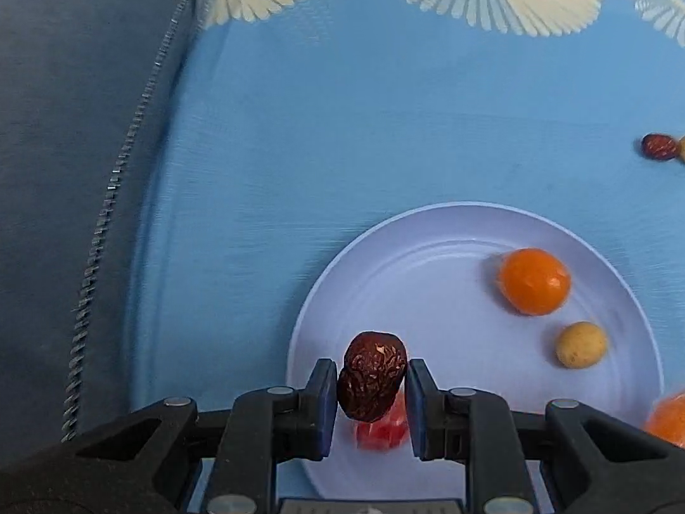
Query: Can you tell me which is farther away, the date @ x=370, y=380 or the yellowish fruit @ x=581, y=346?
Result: The yellowish fruit
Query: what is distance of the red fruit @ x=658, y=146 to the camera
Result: 32.0 centimetres
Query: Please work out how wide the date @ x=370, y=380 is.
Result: 1.8 centimetres
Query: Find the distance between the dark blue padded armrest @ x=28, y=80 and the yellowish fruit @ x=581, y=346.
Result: 31.3 centimetres
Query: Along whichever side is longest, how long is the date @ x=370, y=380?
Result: 2.9 centimetres
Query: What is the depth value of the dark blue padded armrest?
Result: 17.2 centimetres
